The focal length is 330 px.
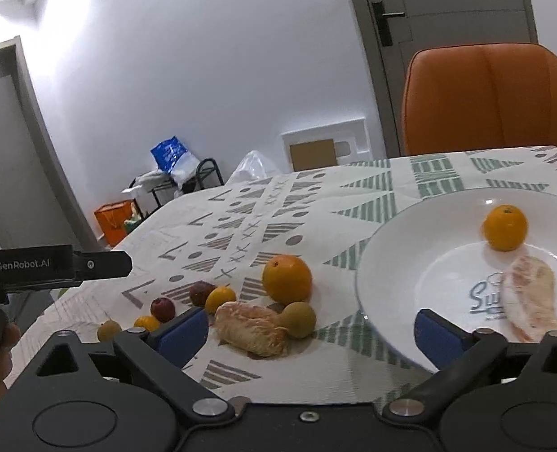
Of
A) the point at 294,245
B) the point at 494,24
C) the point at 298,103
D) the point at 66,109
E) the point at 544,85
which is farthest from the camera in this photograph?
the point at 66,109

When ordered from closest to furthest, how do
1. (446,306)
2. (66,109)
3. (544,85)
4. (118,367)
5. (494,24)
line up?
(118,367) < (446,306) < (544,85) < (494,24) < (66,109)

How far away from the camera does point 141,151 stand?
214.4 centimetres

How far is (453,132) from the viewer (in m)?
0.598

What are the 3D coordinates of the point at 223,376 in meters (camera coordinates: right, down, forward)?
(-0.041, 0.108, 0.223)

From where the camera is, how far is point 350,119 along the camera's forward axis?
1.620 meters

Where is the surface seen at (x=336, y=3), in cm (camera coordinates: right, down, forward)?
(25.0, -106.9, 133.5)

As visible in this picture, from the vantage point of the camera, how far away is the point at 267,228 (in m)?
0.385

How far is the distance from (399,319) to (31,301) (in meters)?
1.691

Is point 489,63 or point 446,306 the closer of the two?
point 446,306

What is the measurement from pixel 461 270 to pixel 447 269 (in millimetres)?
11

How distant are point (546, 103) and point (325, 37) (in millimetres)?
1185

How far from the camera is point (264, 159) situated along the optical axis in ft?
5.769

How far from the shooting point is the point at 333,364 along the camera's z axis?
0.202 meters

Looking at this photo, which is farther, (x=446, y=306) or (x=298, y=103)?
(x=298, y=103)

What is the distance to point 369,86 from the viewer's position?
1.501 meters

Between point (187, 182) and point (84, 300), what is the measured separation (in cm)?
164.4

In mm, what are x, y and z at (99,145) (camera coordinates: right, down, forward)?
(-1367, -606, 2241)

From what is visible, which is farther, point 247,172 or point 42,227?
point 42,227

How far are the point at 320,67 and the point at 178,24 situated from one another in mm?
873

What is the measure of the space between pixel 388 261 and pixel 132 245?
0.407 metres

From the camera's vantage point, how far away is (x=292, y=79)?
63.40 inches

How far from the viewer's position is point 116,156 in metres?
2.237
